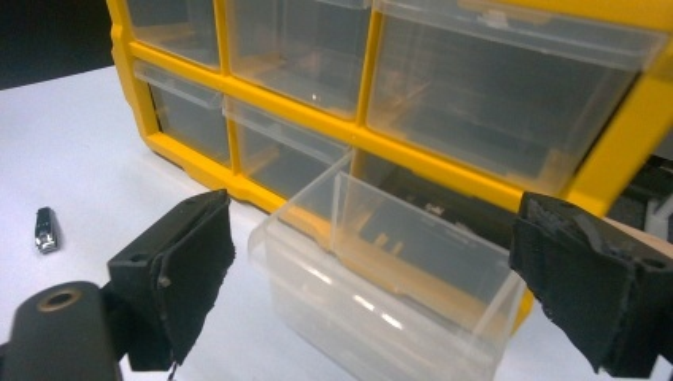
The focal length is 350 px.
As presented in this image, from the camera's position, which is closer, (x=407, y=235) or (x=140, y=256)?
(x=140, y=256)

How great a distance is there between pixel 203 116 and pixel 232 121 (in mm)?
41

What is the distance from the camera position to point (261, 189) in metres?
0.314

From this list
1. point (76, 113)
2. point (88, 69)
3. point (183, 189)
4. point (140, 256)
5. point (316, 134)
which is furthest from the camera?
point (88, 69)

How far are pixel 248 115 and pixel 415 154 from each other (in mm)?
134

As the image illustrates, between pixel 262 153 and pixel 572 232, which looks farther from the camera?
pixel 262 153

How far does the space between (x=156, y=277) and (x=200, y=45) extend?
0.834 feet

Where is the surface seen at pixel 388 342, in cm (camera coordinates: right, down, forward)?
(2.1, 6.1, 13.8)

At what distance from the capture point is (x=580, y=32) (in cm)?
13.2

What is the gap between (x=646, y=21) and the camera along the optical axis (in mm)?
123

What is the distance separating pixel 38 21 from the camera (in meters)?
0.497

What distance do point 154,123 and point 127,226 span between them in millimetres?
124

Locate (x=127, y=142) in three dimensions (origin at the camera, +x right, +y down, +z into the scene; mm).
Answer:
(-240, -55, 396)

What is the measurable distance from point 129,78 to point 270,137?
0.180 m

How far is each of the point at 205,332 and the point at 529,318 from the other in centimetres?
23.6

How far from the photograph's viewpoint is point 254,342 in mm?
228

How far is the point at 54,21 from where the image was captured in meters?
0.510

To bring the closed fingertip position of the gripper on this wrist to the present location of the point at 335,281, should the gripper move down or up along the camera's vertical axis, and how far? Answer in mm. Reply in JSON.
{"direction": "down", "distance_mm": 33}

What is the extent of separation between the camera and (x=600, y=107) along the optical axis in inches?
5.72

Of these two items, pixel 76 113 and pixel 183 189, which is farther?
pixel 76 113

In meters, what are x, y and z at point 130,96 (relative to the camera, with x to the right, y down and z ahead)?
(-0.205, -0.094, 0.342)

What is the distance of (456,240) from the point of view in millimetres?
189

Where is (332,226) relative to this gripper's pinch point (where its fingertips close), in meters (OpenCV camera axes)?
(-0.011, 0.017, 0.112)

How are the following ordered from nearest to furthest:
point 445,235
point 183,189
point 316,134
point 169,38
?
1. point 445,235
2. point 316,134
3. point 169,38
4. point 183,189

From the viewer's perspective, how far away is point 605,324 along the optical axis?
0.209 ft

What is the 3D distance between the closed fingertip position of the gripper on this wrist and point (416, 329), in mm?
58

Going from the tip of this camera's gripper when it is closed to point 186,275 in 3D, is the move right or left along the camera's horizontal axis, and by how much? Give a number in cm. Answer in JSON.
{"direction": "left", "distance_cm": 3.9}
